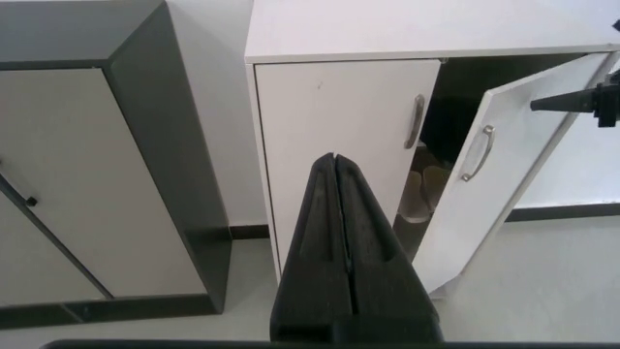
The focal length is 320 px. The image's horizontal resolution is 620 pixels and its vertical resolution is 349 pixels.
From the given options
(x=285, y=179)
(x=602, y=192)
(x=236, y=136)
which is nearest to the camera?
(x=285, y=179)

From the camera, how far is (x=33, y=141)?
437 mm

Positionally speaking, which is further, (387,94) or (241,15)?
(241,15)

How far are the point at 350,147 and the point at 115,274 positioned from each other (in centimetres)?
57.9

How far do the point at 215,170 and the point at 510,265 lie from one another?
35.56 inches

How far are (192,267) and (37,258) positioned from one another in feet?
0.957

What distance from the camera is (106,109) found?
1.358ft

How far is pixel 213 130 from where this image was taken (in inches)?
29.46

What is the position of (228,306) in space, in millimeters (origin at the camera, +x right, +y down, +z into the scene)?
(-221, 349, 860)

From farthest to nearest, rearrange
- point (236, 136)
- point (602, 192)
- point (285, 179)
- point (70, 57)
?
1. point (602, 192)
2. point (236, 136)
3. point (285, 179)
4. point (70, 57)

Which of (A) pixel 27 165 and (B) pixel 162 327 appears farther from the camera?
(B) pixel 162 327

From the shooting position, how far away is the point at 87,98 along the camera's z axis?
1.321ft

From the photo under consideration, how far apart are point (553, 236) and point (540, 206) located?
0.101 metres

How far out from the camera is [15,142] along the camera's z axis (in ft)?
1.436

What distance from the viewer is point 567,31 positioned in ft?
1.375

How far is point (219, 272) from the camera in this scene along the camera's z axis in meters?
0.838

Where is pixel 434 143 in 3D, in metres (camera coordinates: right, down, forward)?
(0.216, -0.060, 0.544)

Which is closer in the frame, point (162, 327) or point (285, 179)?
point (285, 179)

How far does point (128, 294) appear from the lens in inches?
28.96

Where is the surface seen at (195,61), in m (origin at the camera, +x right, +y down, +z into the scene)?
(-0.231, -0.238, 0.638)

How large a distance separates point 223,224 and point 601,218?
1.231 metres

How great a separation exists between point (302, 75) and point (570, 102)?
1.120ft

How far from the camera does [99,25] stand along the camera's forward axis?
0.454 metres
